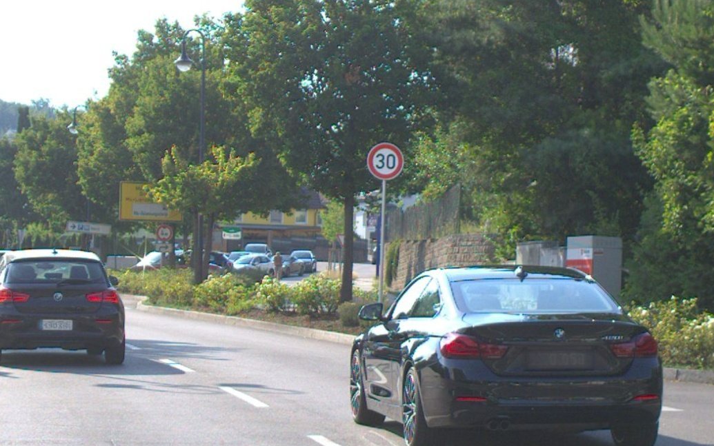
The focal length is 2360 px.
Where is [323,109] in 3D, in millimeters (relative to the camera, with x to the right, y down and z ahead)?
(-587, -1939, 40954)

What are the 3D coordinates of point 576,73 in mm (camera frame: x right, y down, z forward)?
(3830, -2599, 41541)

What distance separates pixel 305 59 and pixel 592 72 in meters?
4.95

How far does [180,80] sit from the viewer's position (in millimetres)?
67632

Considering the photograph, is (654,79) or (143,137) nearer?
(654,79)

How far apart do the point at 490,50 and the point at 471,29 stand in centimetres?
49

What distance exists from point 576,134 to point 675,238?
7390 millimetres

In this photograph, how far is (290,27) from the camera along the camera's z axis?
1633 inches

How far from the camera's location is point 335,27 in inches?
1595

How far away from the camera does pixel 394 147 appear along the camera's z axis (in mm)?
38614

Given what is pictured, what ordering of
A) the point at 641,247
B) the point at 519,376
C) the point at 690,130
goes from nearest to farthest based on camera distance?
the point at 519,376
the point at 690,130
the point at 641,247

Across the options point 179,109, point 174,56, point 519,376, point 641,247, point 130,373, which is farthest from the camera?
point 174,56

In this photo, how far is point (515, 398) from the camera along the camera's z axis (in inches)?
633

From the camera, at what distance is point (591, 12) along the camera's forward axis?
4180 centimetres

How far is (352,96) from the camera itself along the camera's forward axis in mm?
39759

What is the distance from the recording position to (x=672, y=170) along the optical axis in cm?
3940

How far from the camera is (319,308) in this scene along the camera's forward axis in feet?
147

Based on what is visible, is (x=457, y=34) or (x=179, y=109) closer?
(x=457, y=34)

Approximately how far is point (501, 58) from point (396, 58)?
2642 mm

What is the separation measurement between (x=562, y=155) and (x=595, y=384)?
22711 mm

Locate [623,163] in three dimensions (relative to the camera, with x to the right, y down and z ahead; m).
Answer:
(4.36, -0.97, 38.88)

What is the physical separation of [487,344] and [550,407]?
613 mm

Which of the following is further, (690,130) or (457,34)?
(457,34)
